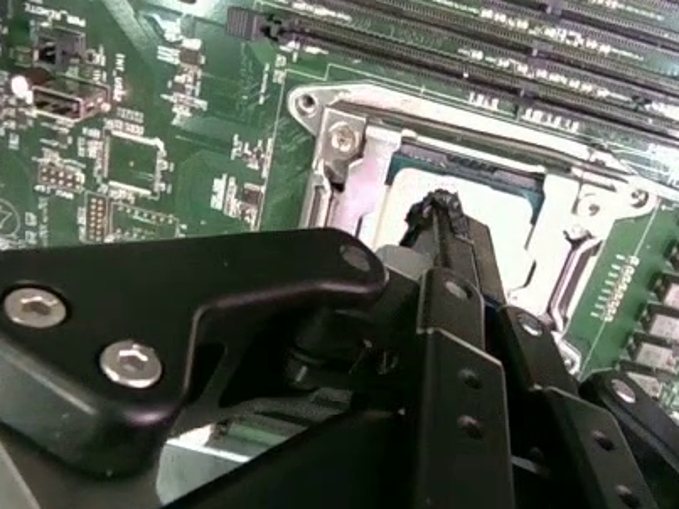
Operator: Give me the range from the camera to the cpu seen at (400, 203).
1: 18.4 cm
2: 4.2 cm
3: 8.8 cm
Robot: 1
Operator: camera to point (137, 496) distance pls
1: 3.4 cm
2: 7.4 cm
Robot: 2
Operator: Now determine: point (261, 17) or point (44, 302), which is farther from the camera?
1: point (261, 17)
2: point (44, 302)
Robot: 1
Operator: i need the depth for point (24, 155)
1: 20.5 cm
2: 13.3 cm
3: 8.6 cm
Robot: 1
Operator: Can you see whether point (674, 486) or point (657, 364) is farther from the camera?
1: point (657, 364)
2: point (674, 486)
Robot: 1
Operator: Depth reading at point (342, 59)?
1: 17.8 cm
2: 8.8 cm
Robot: 1
